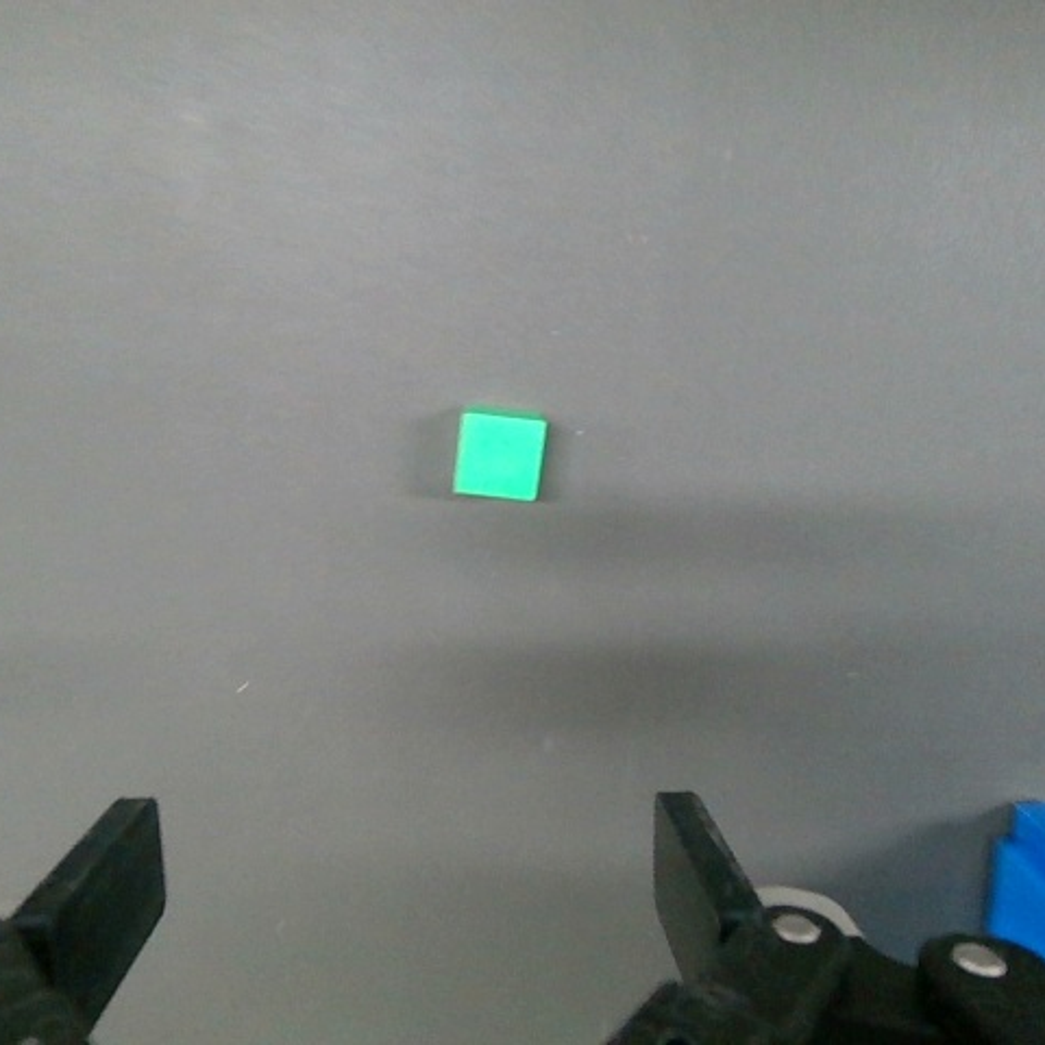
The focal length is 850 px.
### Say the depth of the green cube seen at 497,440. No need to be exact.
14 in

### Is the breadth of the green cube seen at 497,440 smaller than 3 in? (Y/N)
Y

